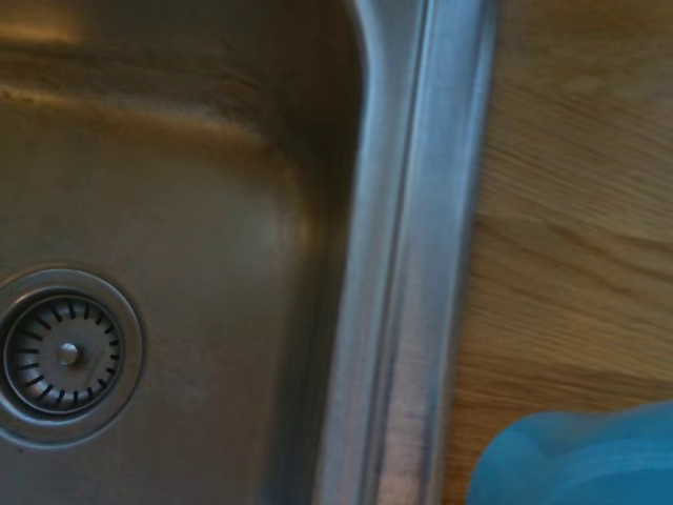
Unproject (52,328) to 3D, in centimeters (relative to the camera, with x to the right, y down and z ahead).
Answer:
(-19.8, 4.9, 42.8)

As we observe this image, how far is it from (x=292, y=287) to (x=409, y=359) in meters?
0.198

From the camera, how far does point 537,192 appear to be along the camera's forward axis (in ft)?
0.768

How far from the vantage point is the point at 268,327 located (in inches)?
16.13

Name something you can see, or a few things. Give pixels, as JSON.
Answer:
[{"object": "mug", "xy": [579, 463]}]

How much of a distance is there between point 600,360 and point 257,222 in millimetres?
250

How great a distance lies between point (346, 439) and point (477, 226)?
90 mm

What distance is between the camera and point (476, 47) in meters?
0.232

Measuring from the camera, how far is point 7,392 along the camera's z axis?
418mm

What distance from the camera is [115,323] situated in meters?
0.420

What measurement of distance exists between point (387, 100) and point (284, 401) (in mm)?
232

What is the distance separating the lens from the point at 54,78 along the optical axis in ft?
1.359

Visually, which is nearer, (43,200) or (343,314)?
(343,314)

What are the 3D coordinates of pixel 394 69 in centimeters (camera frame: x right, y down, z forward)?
(1.8, -6.8, 23.1)

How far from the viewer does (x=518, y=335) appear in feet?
0.752

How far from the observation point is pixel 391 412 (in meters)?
0.217
